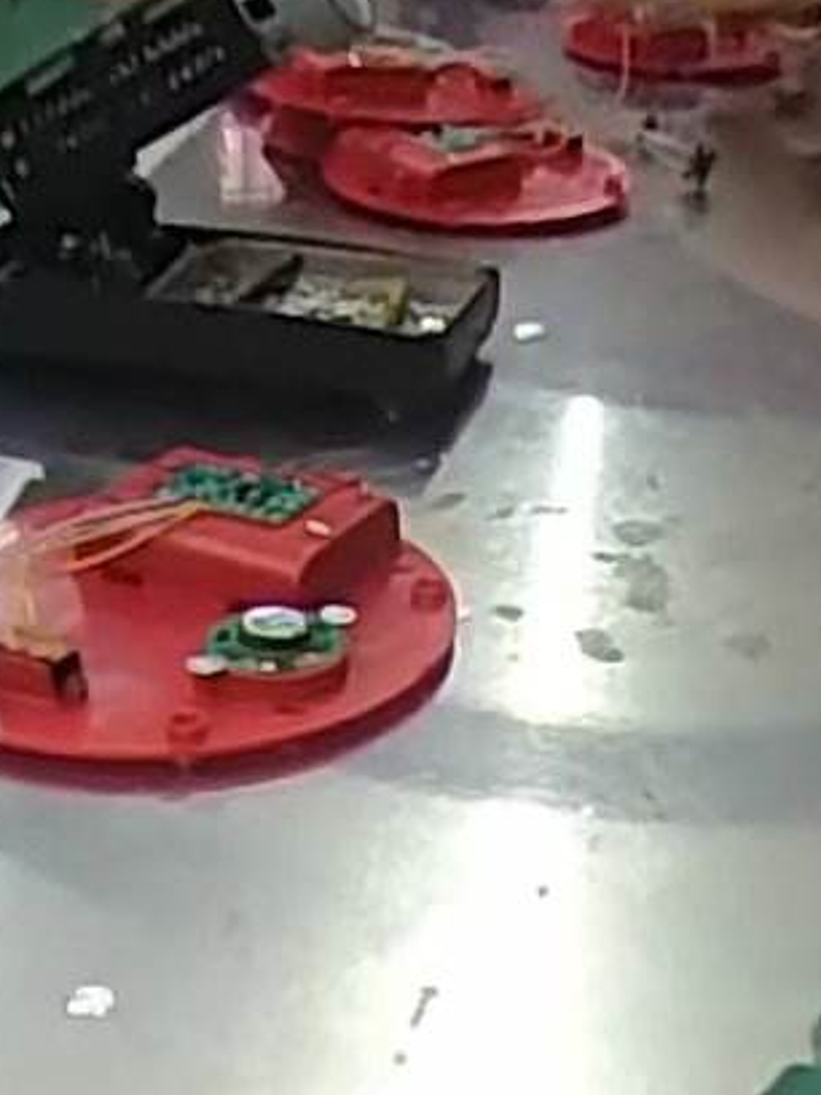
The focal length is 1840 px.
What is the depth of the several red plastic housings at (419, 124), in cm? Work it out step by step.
Opposite edges: (266, 114), (627, 170)
Actual size ≈ 14.7 cm
Size in pixels = √((627 − 266)² + (170 − 114)²) = 365 px
Distance from the camera = focal length × actual size / size in pixels = 1840 × 14.7 / 365 = 74.1 cm
